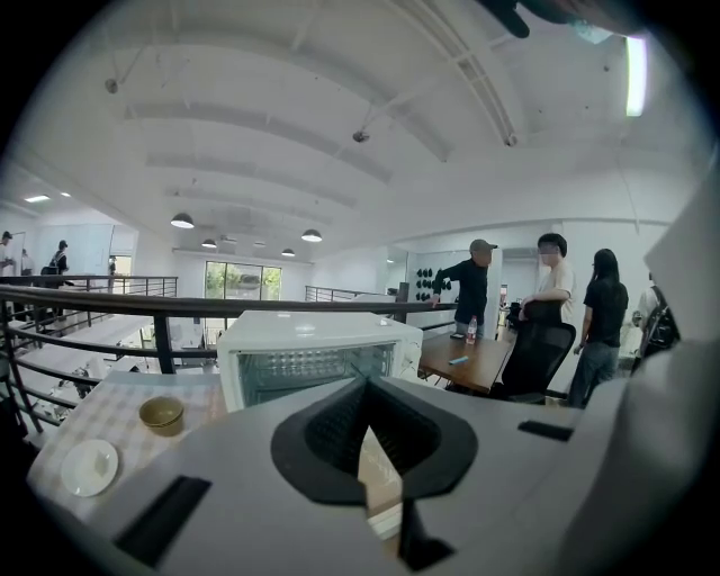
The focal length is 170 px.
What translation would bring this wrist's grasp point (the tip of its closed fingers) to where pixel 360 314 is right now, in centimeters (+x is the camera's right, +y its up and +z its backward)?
(-1.5, -2.5, -44.6)

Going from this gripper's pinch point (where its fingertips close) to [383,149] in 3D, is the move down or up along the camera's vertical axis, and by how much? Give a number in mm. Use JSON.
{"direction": "up", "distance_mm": 2554}

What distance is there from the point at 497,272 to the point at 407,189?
8.692ft

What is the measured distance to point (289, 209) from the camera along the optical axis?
4.309m

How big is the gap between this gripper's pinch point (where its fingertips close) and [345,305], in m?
0.804

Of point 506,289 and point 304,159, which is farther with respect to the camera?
point 506,289

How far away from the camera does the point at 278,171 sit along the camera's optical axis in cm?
299.9

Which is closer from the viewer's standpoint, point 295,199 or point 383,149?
point 383,149

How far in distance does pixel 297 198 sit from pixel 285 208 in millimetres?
581

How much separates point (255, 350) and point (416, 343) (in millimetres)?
336

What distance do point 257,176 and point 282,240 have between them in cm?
265.6

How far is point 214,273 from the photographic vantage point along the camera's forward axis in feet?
15.281

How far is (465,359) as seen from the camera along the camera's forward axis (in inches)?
34.77

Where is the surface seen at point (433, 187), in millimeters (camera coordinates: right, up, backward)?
(1277, 1872, -2650)

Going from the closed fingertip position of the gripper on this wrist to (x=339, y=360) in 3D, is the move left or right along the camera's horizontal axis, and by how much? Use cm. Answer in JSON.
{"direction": "left", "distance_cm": 9.0}

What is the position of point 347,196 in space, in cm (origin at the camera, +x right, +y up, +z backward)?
(-40.0, 241.9, -398.7)

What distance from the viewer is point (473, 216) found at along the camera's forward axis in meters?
2.140

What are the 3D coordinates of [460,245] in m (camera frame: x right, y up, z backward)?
(2.394, 1.107, -3.746)

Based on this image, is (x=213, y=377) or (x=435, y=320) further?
(x=435, y=320)

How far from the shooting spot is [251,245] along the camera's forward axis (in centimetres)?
502.1

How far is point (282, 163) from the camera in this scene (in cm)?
280.1

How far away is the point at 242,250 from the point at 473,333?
21.032 ft

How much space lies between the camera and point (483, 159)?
191.8 centimetres

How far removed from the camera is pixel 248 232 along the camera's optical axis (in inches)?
189.84

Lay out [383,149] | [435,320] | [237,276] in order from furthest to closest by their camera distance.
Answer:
[237,276]
[435,320]
[383,149]

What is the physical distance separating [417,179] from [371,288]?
2.596 metres

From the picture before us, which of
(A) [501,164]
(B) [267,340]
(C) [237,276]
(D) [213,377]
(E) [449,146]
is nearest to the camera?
(B) [267,340]
